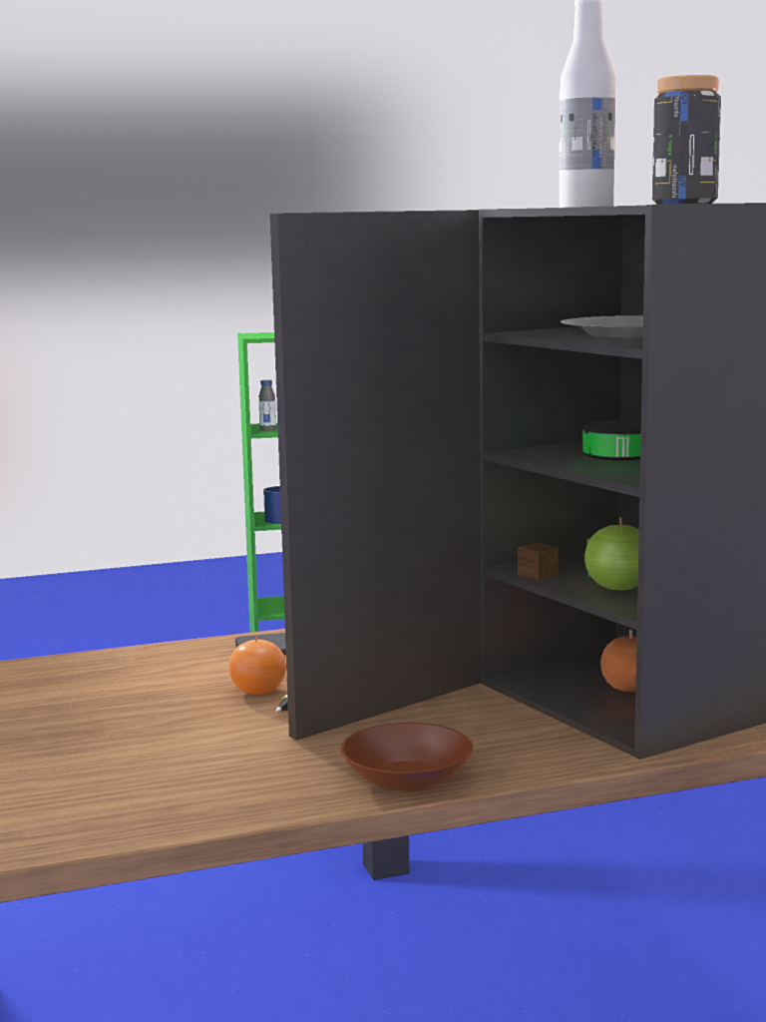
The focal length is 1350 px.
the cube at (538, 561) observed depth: 1.6 meters.
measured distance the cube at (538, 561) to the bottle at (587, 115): 0.5 meters.
